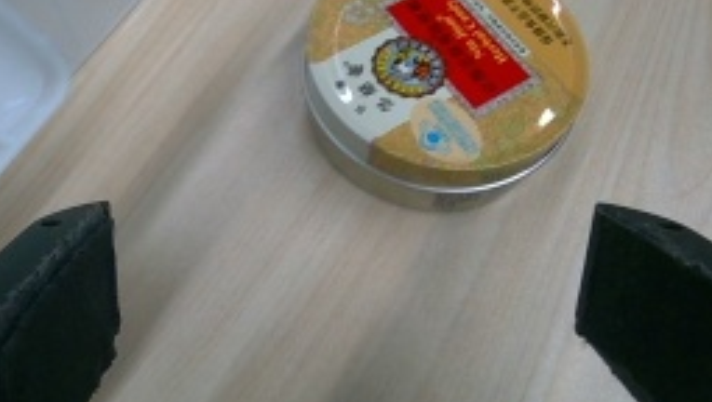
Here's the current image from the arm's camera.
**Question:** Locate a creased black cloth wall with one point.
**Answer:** No creased black cloth wall in view.

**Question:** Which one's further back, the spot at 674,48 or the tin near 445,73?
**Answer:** The spot at 674,48.

